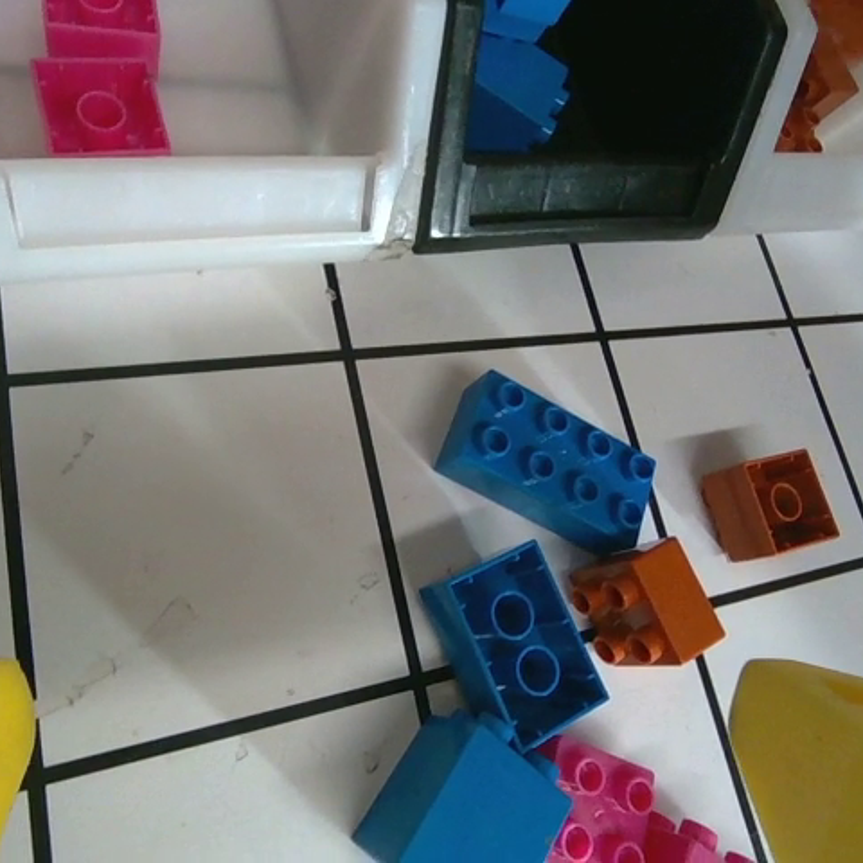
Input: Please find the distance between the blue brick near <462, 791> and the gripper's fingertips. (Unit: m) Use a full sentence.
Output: From the end effector fingertips to the blue brick near <462, 791> it is 0.089 m.
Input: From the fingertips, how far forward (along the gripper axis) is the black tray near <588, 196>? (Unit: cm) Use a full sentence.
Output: In the gripper's forward direction, the gap from the tips to the black tray near <588, 196> measures 16.9 cm.
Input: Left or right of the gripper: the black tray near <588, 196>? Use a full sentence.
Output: The black tray near <588, 196> is positioned to the gripper's right.
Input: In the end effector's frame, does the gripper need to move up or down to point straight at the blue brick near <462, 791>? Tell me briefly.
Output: The gripper should go down.
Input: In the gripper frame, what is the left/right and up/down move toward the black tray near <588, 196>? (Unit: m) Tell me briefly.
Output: The gripper should go 0.068 m right and 0.040 m up.
